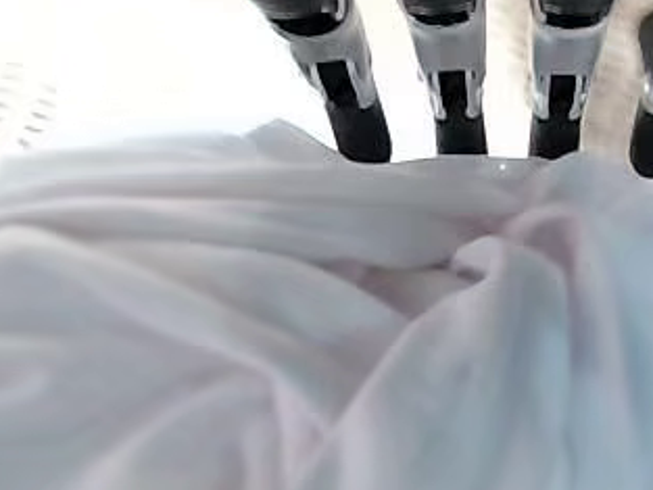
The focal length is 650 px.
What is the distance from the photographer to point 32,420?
16.1 cm

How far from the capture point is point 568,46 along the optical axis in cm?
16.1

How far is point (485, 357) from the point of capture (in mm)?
112

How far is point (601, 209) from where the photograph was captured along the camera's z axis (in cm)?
14.8

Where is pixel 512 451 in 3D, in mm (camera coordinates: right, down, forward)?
(31, 35, 106)

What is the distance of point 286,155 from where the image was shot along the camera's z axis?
172mm

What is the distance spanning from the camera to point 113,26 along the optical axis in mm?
265

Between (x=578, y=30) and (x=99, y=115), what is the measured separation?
0.160 metres

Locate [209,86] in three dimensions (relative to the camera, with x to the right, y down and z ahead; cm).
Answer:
(-3.9, -5.5, 26.3)

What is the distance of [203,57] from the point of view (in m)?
0.268

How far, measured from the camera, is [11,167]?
19.3cm

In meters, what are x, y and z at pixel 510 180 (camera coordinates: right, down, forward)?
(0.046, -0.017, 0.165)

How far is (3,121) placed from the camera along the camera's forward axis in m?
0.237

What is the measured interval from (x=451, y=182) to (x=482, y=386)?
70 millimetres
